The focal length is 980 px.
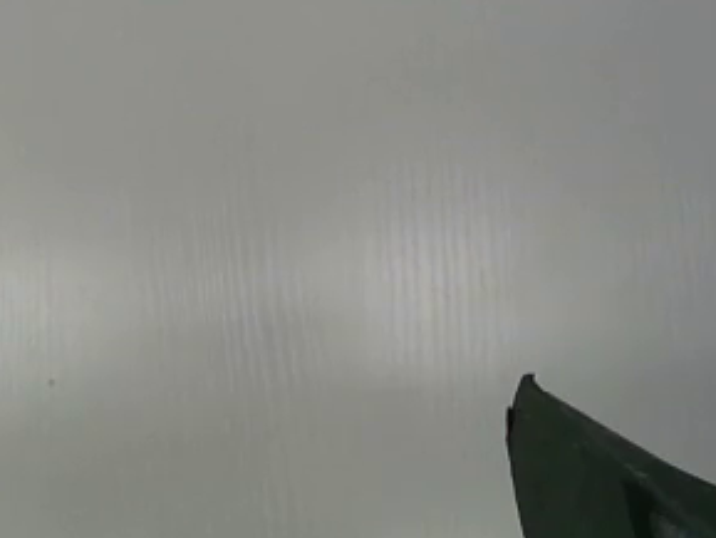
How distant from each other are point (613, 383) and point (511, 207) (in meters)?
0.073

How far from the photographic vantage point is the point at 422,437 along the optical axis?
0.353 m

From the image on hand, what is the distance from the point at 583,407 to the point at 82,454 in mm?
182

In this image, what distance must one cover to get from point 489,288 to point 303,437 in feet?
0.282

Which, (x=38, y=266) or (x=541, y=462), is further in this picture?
(x=38, y=266)

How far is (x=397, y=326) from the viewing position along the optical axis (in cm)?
35.5

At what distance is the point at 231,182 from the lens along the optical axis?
14.02 inches

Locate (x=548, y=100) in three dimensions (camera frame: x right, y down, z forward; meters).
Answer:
(0.069, -0.061, 0.363)

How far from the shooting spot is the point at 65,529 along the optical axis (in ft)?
1.134

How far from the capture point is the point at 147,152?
1.166 feet

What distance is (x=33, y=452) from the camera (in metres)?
0.347

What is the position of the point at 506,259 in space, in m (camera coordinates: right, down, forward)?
(0.053, -0.003, 0.358)

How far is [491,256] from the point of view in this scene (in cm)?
35.8

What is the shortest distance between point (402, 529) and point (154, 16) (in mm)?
209

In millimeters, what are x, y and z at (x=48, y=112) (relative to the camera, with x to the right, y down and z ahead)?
(-116, -58, 355)

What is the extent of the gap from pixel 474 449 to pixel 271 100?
14.7 centimetres

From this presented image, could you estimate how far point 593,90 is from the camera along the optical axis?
0.364 metres

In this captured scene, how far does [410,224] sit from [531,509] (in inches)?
8.79

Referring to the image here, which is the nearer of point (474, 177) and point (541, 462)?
point (541, 462)

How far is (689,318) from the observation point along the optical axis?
36.0 cm

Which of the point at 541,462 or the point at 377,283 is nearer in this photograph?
the point at 541,462
